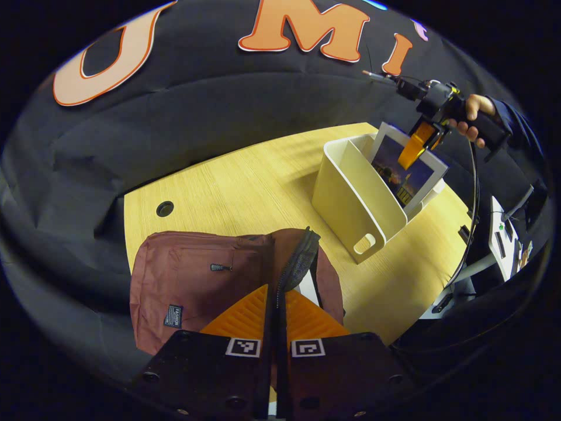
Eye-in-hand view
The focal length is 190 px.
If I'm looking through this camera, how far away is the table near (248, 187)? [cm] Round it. ~52 cm
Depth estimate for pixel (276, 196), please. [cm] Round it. ~51 cm
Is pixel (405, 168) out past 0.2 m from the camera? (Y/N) Y
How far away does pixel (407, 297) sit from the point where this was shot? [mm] ~350 mm
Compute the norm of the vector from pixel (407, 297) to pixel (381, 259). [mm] ~146 mm
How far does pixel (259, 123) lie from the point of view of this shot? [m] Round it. ~0.51 m
